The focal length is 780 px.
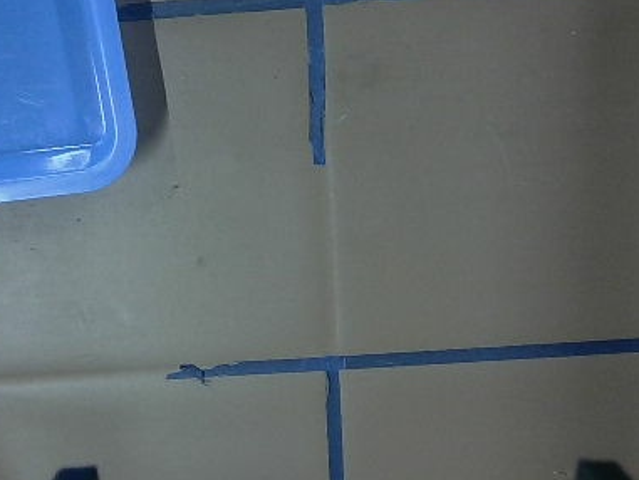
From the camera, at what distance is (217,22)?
45.8 cm

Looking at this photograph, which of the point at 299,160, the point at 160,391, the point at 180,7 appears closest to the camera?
the point at 180,7

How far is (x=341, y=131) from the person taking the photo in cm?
48.2

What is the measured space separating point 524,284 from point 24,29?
352 millimetres

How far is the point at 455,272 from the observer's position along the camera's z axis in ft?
1.685

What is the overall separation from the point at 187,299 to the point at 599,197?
27.2 cm

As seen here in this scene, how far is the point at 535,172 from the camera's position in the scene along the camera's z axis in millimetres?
494

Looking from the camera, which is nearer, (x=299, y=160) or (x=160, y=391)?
(x=299, y=160)

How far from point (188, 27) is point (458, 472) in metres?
0.353

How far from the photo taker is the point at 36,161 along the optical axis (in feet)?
1.558

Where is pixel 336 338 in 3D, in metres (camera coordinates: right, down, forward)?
(0.011, 0.065, 0.525)

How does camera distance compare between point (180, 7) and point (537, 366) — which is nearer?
point (180, 7)

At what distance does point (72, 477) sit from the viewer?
0.456 ft

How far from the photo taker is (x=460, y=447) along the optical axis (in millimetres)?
554

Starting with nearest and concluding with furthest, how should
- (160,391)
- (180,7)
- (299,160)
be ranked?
(180,7) < (299,160) < (160,391)

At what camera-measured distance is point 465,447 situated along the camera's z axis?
21.80 inches

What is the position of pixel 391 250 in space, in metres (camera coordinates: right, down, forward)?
(0.046, 0.007, 0.508)

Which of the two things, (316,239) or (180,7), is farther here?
(316,239)

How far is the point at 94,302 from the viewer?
20.17 inches

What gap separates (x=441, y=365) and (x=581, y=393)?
3.82 inches

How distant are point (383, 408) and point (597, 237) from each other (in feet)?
0.593

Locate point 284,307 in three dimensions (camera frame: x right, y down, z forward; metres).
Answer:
(-0.023, 0.045, 0.517)

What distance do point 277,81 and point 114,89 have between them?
0.098 meters
